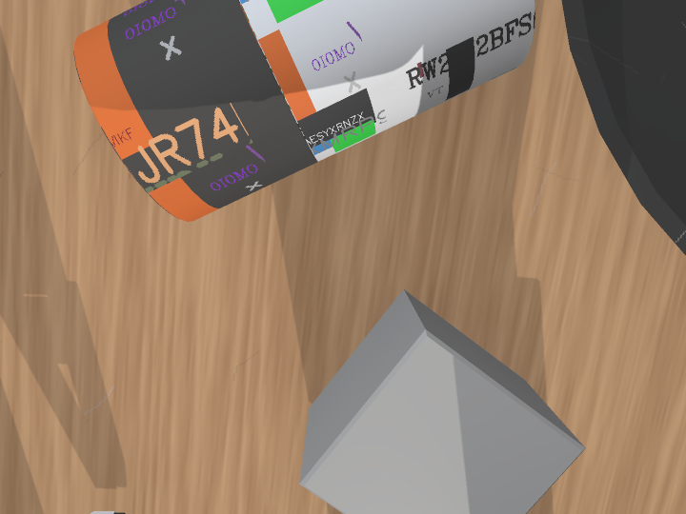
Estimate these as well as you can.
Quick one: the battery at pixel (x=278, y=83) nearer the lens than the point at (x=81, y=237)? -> yes
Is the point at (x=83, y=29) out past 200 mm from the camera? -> no
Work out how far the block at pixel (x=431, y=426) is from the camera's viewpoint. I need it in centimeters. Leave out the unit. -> 7.9
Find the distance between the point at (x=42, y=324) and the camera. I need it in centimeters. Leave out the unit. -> 10.5
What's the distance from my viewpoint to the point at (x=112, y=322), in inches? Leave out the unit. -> 4.1
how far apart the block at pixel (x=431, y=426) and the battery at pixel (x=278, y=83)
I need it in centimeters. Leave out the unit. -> 5.7
